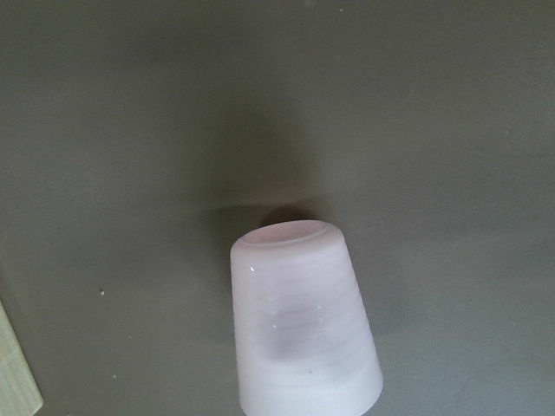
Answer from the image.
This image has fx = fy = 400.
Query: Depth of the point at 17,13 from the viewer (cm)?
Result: Approximately 21.4 centimeters
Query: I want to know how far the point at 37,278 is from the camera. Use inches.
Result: Approximately 10.4 inches
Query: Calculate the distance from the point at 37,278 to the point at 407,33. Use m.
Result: Approximately 0.266 meters
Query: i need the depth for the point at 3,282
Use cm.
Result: Approximately 26.7 centimeters
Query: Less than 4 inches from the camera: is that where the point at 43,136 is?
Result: No
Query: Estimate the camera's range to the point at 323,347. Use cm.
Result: Approximately 17.9 centimeters
